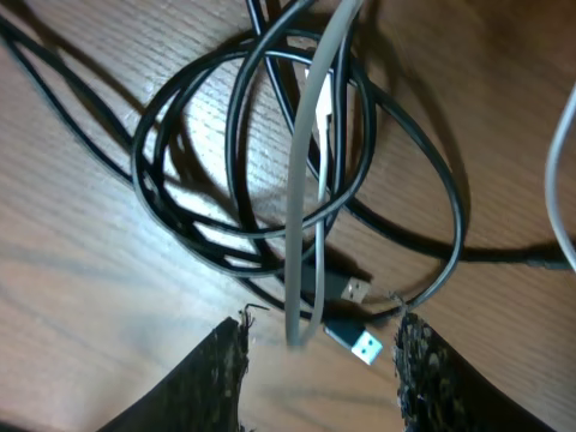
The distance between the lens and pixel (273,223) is 18.0 cm.
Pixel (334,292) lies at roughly 19.2 cm from the camera.
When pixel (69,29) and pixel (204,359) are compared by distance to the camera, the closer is pixel (204,359).
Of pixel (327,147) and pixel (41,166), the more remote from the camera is pixel (41,166).
